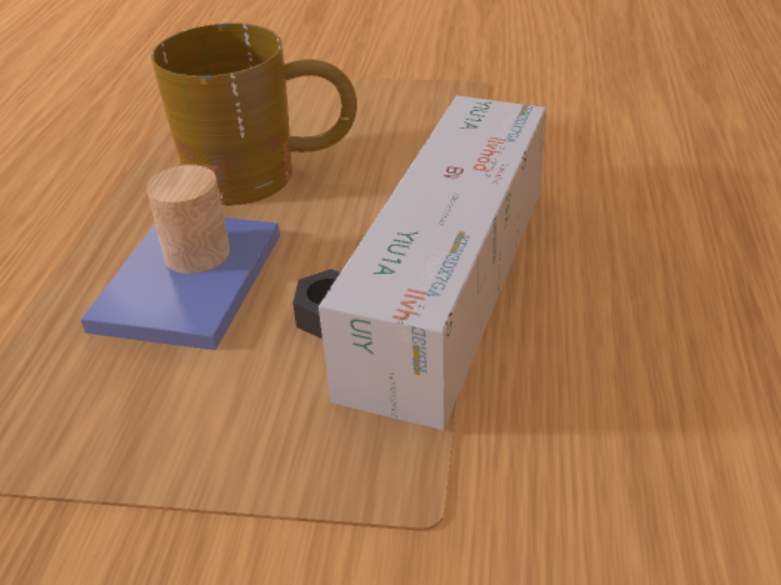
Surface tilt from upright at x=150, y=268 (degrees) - 90°
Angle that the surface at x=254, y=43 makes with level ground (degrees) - 89°
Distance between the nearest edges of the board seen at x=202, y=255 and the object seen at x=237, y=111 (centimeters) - 2.4 centimeters
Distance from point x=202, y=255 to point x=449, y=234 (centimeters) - 14.3 centimeters
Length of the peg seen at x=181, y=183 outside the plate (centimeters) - 4.7 centimeters
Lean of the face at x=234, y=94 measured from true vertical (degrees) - 1°
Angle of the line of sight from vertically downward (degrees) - 50°
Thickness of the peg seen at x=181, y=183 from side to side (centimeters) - 3.6 centimeters
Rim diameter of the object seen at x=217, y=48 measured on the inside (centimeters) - 7.4 centimeters
